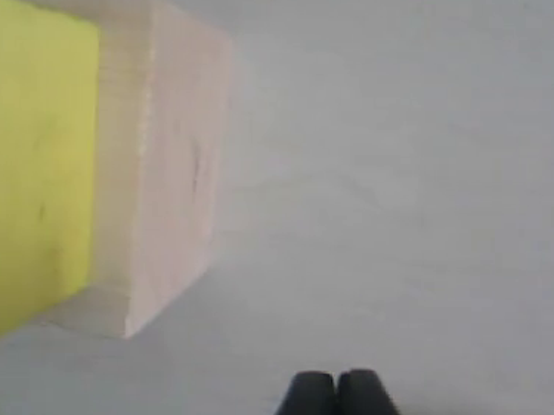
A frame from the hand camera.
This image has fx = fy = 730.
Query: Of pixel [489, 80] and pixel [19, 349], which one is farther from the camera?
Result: I'd go with pixel [19, 349].
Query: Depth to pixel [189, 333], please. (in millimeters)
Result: About 259 mm.
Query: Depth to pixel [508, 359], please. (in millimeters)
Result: Looks like 241 mm.
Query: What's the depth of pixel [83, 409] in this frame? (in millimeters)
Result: Looks like 269 mm.
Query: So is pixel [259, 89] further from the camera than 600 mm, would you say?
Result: no
